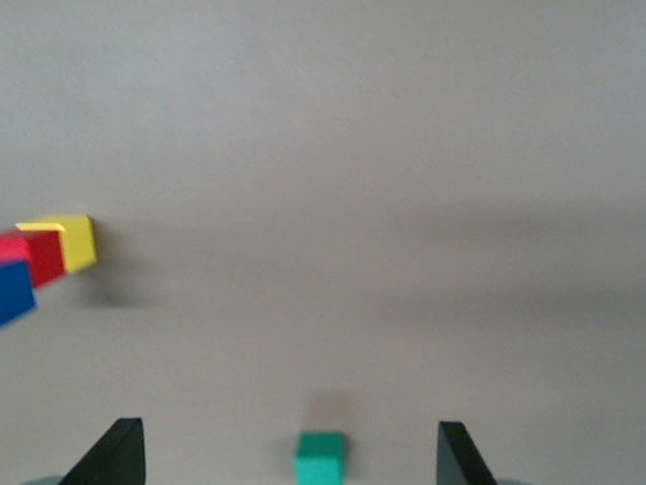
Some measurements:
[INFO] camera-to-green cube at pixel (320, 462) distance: 53 centimeters
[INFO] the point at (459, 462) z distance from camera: 12 centimeters
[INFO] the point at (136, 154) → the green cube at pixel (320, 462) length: 38 centimeters
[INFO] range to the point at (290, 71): 48 centimeters
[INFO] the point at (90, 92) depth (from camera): 51 centimeters
